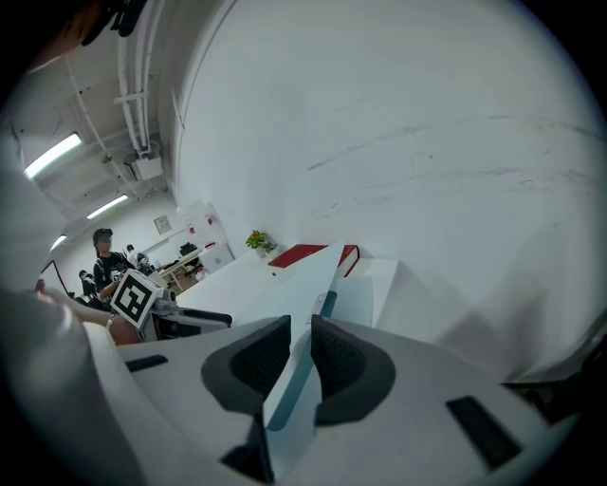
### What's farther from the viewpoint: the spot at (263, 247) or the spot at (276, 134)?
spot at (263, 247)

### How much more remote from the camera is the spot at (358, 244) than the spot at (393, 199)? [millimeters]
123

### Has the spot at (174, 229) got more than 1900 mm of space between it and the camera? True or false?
True.

